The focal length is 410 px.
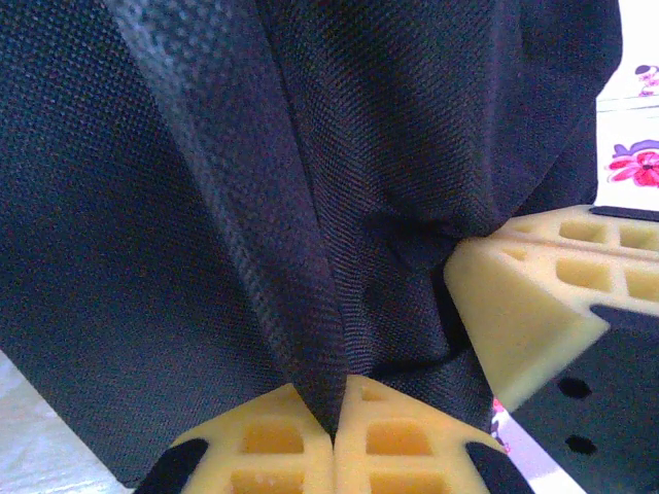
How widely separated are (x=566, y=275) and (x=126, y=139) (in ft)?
0.34

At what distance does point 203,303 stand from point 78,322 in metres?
0.03

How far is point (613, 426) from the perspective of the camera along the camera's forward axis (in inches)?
3.37

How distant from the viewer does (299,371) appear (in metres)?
0.07

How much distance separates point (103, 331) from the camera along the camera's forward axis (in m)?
0.11

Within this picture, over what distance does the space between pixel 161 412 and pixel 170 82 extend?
0.10 m

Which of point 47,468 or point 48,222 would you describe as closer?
point 48,222

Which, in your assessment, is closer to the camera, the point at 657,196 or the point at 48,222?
the point at 48,222

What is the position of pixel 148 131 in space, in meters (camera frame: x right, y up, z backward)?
(-0.039, 0.025, -0.087)

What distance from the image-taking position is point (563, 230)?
107mm

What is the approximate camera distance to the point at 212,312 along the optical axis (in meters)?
0.11

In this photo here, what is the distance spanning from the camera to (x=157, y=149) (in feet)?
0.29

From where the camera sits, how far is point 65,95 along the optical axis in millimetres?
81

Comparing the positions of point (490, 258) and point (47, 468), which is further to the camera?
point (47, 468)

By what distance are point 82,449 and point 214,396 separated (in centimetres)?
6.3

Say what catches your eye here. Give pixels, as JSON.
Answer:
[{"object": "black backpack", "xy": [207, 206]}]

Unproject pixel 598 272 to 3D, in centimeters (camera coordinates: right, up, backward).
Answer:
(6.0, -0.6, -8.9)

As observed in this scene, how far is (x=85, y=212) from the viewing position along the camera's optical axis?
94 mm
